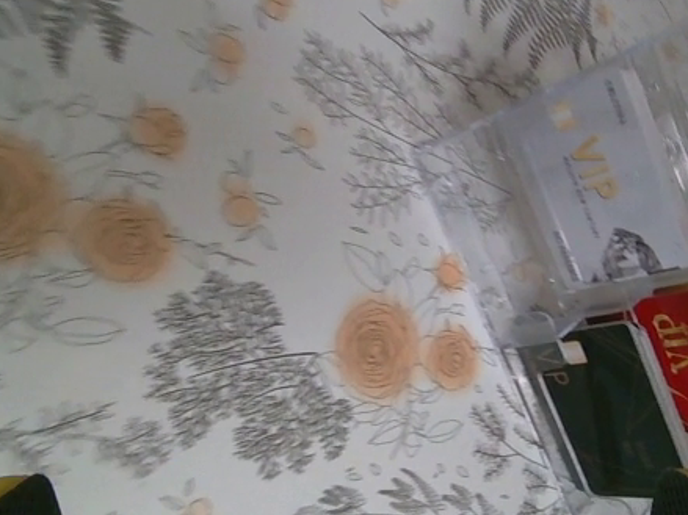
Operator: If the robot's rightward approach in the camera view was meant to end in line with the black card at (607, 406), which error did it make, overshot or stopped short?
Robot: Stopped short.
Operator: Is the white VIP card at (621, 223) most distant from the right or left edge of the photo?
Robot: Left.
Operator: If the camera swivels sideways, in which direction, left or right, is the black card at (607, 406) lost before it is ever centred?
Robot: Left.
